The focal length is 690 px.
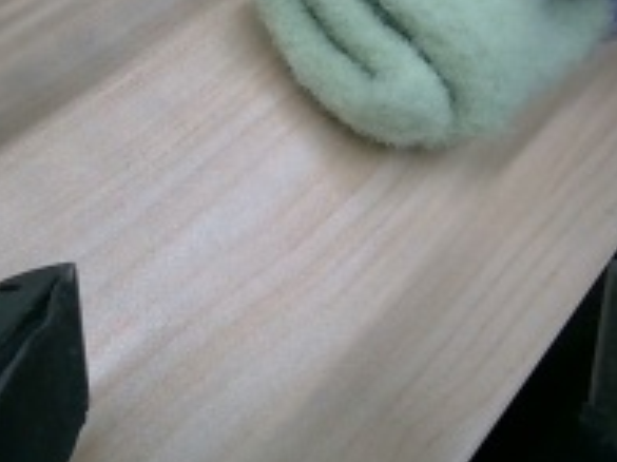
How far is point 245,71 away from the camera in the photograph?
152 millimetres

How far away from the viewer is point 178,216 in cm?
13.1

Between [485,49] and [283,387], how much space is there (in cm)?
7.8

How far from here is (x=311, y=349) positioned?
124mm

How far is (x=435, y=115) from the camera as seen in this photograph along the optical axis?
0.467 ft

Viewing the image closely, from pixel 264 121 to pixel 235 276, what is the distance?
0.037 metres

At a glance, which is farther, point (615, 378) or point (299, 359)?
point (299, 359)

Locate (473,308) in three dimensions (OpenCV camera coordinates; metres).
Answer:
(0.032, 0.015, 0.135)

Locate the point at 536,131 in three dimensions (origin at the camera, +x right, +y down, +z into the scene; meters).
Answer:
(0.053, -0.023, 0.161)

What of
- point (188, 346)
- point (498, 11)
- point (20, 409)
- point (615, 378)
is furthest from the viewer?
point (498, 11)

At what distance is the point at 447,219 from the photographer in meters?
0.144

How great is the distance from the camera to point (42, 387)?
0.077 metres

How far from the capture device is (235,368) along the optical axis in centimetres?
11.9

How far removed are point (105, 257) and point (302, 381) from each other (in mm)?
42

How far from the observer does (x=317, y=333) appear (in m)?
0.126

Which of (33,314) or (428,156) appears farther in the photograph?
(428,156)

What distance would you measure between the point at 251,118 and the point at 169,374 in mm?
58

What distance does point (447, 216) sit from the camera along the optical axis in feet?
0.474

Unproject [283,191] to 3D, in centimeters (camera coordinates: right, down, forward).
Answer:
(-0.5, -0.8, 13.9)

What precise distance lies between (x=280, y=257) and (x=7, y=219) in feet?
0.166

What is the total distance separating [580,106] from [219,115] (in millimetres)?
88

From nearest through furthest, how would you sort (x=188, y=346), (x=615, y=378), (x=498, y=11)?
(x=615, y=378)
(x=188, y=346)
(x=498, y=11)

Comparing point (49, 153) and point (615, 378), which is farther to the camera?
point (49, 153)
